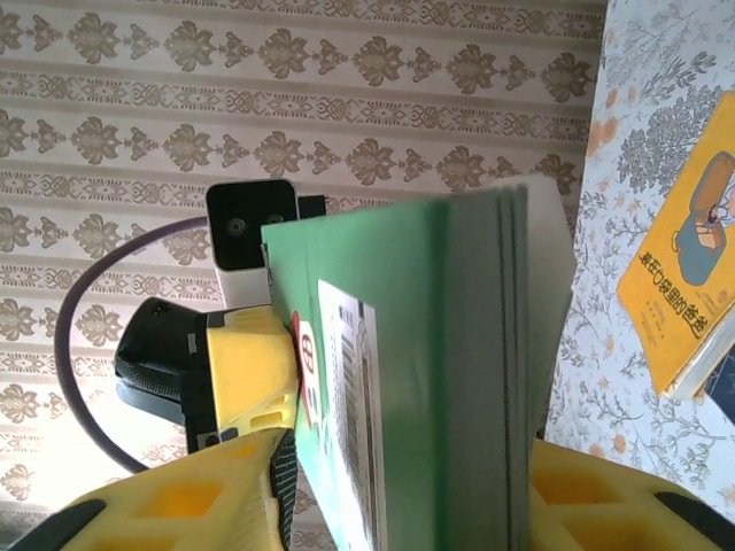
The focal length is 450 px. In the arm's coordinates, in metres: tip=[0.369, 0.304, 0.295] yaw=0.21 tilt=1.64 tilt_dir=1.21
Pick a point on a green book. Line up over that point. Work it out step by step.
Green book: at (425, 379)
Where the gripper would land: right of the picture
Offset right in the picture: about 0.018 m (measured parallel to the ground, though from here the point appears left of the landing spot)
Offset up in the picture: about -0.046 m
Picture right, in the arm's axes = (cos(yaw), sin(yaw)) = (cos(0.21), sin(0.21)) = (0.978, 0.208)
Picture up, in the arm's axes = (-sin(yaw), cos(yaw)) = (-0.208, 0.978)
Move = offset right * picture right + offset up * picture up = 0.018 * (0.978, 0.208) + (-0.046) * (-0.208, 0.978) = (0.027, -0.041) m
New position = tip + move = (0.369, 0.304) + (0.027, -0.041) = (0.396, 0.263) m
Distance to move = sqrt(0.027^2 + (-0.041)^2) = 0.049 m
Already lined up (within 0.02 m)? 0.049 >= 0.02, so no
